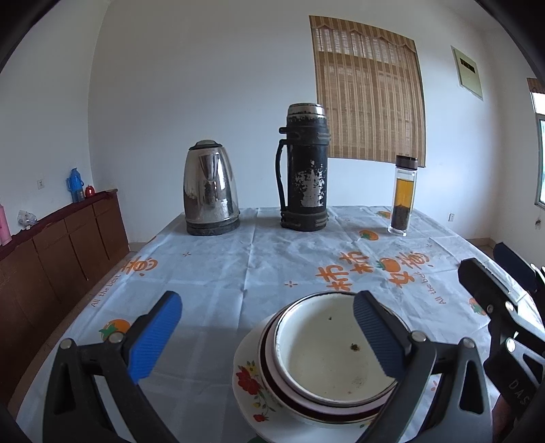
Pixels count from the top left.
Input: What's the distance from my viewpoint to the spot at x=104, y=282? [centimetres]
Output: 155.5 centimetres
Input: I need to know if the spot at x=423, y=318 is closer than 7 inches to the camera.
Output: No
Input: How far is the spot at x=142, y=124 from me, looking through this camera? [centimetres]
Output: 158.4 centimetres
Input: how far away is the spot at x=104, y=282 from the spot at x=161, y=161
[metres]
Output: 1.327 metres
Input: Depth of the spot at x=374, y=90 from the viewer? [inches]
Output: 55.2 inches
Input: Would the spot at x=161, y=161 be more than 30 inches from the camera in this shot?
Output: Yes
